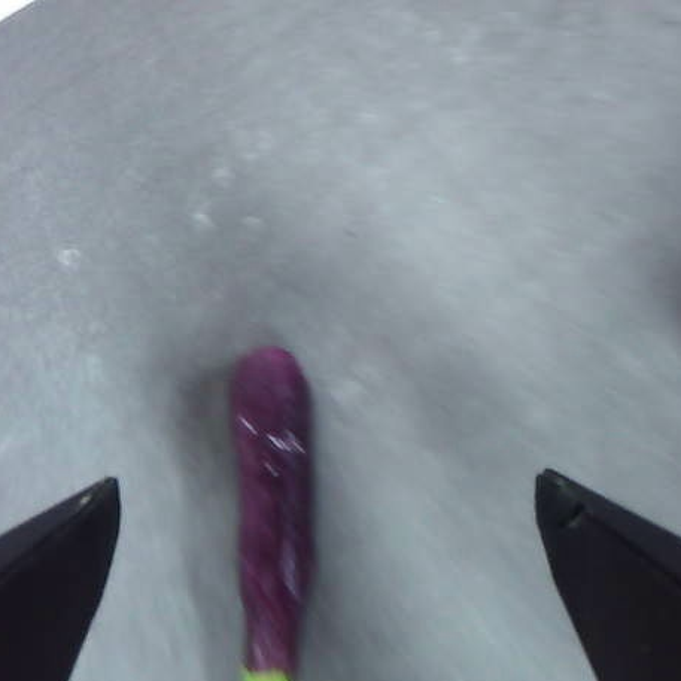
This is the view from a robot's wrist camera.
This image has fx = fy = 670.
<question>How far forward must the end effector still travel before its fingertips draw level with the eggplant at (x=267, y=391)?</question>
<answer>Around 7.0 in forward.</answer>
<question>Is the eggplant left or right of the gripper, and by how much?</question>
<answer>My estimate is 1.2 in left.</answer>
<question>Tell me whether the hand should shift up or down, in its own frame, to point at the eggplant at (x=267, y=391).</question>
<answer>It's down.</answer>
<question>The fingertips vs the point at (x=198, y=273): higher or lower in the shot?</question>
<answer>In the shot, the fingertips appear lower than the point at (x=198, y=273).</answer>
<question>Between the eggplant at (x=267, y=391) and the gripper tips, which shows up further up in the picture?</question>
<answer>In the picture, the eggplant at (x=267, y=391) appears further up.</answer>
